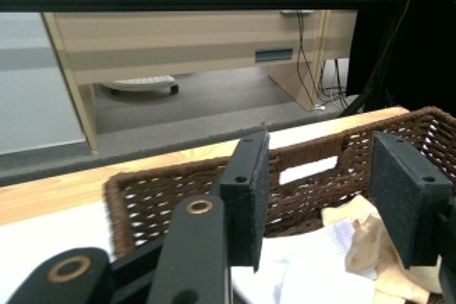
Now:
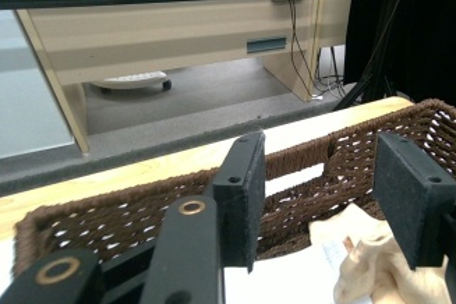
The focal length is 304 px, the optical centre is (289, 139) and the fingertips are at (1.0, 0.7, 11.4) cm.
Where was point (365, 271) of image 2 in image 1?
[373, 242]
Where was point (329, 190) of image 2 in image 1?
[340, 180]
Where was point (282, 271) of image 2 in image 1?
[298, 247]
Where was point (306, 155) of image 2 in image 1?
[324, 147]
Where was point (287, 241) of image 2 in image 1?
[303, 224]
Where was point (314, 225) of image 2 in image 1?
[326, 211]
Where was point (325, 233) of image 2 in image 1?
[336, 218]
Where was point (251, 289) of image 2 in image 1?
[272, 260]
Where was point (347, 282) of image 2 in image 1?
[358, 249]
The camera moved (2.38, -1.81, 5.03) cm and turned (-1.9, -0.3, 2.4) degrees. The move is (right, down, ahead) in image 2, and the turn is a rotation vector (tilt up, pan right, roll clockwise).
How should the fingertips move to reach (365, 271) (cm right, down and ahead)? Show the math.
Match in image 1: (373, 242)
Lens distortion: small
Corrected for the turn = (373, 242) rotated by (1.9, 0.3, -2.4) degrees = (378, 227)
Parallax in y = 227 − 271 = -44 px
Pixels from centre = 227 − 139 = 88 px
Depth = (focal length × move down − pixels from centre × move ahead) ÷ parallax = (304 × (-1.81) − 88 × 5.03) ÷ (-44) = (-550.24 − 442.64) ÷ (-44) = -992.88 ÷ (-44) = 22.6 cm
Right of the camera ≈ 5.8 cm
Down from the camera ≈ 9.9 cm
From the fingertips = (right, down, depth) − fingertips = (5.8, 9.9, 22.6) − (1.0, 0.7, 11.4) = (4.8, 9.2, 11.2) cm
Between the fingers? no
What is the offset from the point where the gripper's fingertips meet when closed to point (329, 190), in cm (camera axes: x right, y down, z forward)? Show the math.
Match in image 1: (340, 180)
Lens distortion: small
Corrected for the turn = (340, 180) rotated by (1.9, 0.3, -2.4) degrees = (343, 168)
Parallax in y = 168 − 190 = -22 px
Pixels from centre = 168 − 139 = 29 px
Depth = (focal length × move down − pixels from centre × move ahead) ÷ parallax = (304 × (-1.81) − 29 × 5.03) ÷ (-22) = (-550.24 − 145.87) ÷ (-22) = -696.11 ÷ (-22) = 31.6 cm
Right of the camera = (x − centre x) × depth ÷ focal length = (329 − 289) × 31.6 ÷ 304 = 4.2 cm
Down from the camera = (y − centre y) × depth ÷ focal length = (190 − 139) × 31.6 ÷ 304 = 5.3 cm
From the fingertips = (right, down, depth) − fingertips = (4.2, 5.3, 31.6) − (1.0, 0.7, 11.4) = (3.2, 4.6, 20.2) cm
Between the fingers? no
